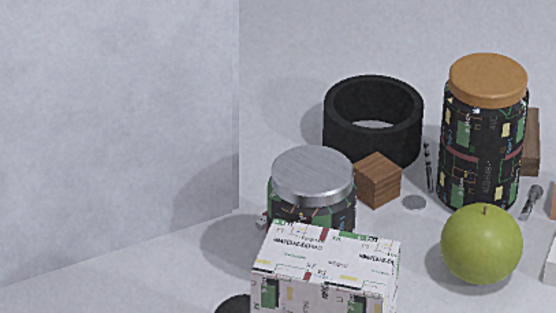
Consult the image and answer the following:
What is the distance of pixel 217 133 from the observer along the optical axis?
1494mm

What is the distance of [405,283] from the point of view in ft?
4.87

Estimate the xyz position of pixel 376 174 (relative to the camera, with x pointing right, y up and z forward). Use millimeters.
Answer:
(88, -16, 1551)

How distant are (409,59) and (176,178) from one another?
0.35 m

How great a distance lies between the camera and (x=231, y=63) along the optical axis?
1457 mm

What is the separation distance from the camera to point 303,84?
1716mm

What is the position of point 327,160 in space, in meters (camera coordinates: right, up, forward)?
(0.041, -0.003, 1.443)

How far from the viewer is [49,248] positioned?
4.840 ft

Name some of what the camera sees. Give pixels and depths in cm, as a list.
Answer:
- cube (377, 181): 154.4 cm

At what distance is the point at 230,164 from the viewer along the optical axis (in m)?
1.52

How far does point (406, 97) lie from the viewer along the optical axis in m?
1.63

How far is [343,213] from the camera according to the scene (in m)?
1.43
